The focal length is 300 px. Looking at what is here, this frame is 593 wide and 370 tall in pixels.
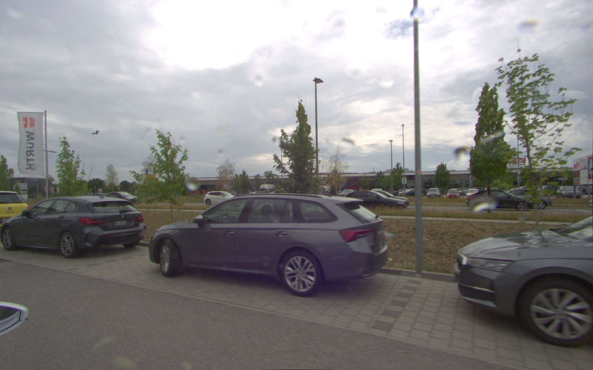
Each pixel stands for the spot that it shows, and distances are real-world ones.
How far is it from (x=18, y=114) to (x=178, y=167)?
42.8ft

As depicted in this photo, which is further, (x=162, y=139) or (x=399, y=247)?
(x=162, y=139)

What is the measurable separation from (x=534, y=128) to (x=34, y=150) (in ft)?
85.4

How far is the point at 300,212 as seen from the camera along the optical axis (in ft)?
14.8

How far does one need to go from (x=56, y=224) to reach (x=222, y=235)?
205 inches

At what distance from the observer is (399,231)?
42.4 ft

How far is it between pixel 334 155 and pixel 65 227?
3665 cm

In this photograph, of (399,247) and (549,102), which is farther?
(399,247)

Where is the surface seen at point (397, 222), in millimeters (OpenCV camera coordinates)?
(4484, 1371, 13461)

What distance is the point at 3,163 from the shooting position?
2022cm

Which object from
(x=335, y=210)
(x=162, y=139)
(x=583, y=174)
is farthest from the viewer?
(x=583, y=174)

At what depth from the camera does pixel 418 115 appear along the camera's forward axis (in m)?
5.86

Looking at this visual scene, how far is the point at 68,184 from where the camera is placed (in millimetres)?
17254

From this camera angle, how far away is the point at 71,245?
7142 millimetres

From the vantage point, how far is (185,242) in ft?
17.4

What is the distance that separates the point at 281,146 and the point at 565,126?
8167 millimetres

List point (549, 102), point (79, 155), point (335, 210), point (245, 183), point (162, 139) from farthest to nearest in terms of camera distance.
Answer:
point (245, 183), point (79, 155), point (162, 139), point (549, 102), point (335, 210)

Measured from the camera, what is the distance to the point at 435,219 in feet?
48.2

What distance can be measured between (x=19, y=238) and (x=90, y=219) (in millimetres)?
2746

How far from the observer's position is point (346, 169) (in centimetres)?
4213

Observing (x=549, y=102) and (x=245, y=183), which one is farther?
(x=245, y=183)

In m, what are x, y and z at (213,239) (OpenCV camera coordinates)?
(-1.38, 0.78, 5.02)

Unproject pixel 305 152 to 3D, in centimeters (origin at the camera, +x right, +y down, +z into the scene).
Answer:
(32, -134, 1102)
